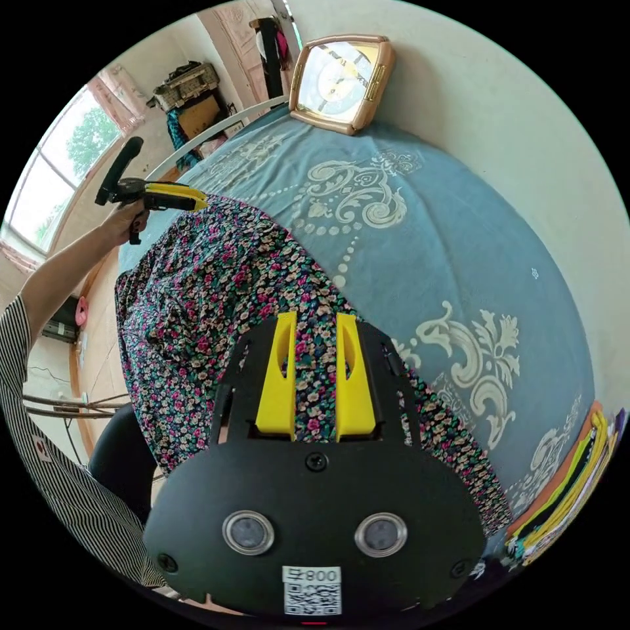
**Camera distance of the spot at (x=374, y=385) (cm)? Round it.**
7 centimetres

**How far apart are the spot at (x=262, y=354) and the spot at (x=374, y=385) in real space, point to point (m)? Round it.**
0.05 metres

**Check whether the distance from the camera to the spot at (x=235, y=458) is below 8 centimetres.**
yes

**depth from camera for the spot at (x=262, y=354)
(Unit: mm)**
85 millimetres

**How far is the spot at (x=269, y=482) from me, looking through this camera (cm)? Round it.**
4 centimetres

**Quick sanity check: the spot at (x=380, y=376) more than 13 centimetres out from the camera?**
no

